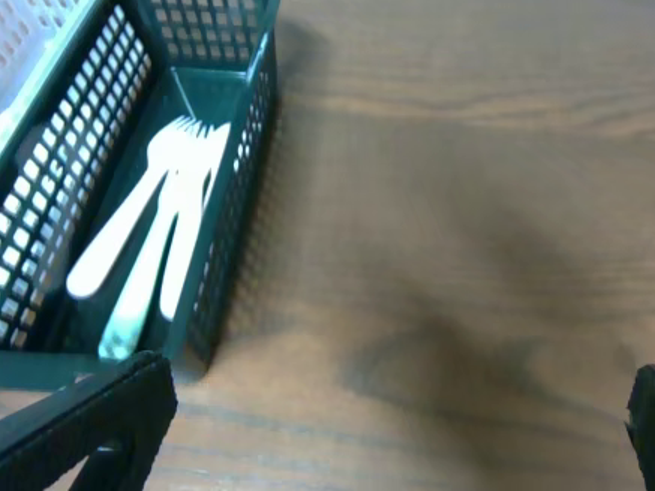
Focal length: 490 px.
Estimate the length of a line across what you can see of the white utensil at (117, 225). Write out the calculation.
True size ~ 15.8 cm
Edges: (74, 297), (185, 117)
Apparent size = sqrt((185 - 74)**2 + (297 - 117)**2) = 211 px
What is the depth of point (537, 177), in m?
0.38
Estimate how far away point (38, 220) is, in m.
0.29
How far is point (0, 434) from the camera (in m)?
0.06
